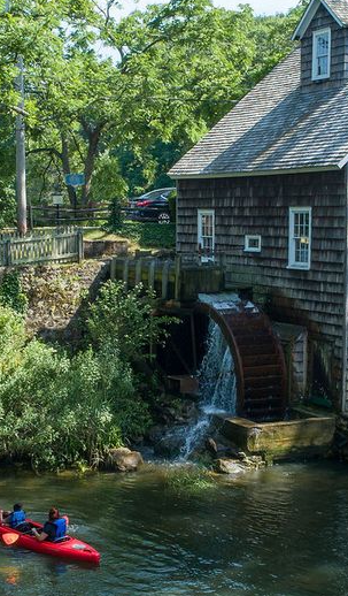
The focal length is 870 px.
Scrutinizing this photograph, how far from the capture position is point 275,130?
26.0 metres

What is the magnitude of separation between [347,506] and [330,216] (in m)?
7.48

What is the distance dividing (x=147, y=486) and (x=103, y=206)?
65.9ft

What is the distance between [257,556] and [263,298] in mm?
10161

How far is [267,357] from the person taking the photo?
2315 centimetres

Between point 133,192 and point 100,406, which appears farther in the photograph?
point 133,192

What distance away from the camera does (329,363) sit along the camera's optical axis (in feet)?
74.6

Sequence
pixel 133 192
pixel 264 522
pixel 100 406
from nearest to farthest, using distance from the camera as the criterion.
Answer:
pixel 264 522
pixel 100 406
pixel 133 192

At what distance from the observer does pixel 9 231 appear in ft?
108

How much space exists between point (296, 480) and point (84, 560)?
6686 mm

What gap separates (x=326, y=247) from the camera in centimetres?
2259

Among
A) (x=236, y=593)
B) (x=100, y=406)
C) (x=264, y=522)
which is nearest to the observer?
(x=236, y=593)

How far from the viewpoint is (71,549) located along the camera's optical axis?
15891mm

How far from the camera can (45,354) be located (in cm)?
2263

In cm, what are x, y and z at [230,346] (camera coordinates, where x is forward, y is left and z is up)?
(2324, -150, -130)

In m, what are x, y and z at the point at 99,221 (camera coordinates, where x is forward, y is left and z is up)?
(37.62, 3.22, 3.29)

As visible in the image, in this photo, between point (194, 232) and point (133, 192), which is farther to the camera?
point (133, 192)

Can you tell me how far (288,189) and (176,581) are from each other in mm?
12303

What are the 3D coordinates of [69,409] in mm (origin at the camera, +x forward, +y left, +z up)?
(21264, 2567, -2722)

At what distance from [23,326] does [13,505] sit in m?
8.00

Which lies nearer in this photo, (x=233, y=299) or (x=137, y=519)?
(x=137, y=519)

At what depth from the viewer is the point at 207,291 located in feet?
84.1

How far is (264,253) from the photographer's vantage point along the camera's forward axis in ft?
82.7
